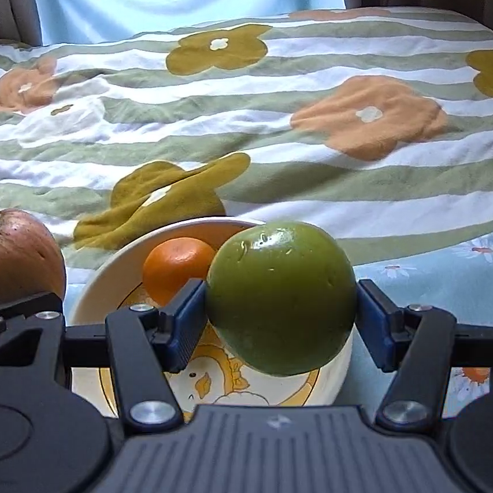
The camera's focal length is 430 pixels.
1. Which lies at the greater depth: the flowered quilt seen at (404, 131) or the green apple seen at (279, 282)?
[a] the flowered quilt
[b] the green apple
a
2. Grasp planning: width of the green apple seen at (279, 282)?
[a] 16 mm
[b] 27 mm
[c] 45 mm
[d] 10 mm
c
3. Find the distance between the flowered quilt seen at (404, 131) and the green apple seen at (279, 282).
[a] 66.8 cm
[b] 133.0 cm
a
